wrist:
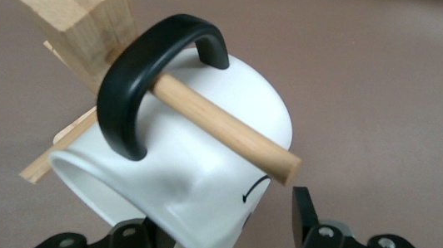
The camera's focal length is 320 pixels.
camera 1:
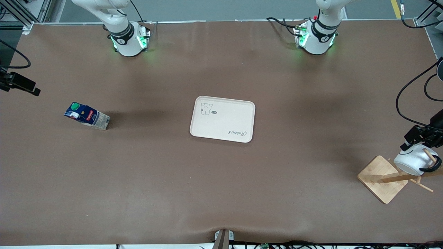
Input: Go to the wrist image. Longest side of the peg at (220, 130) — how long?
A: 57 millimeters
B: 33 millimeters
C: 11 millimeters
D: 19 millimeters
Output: A
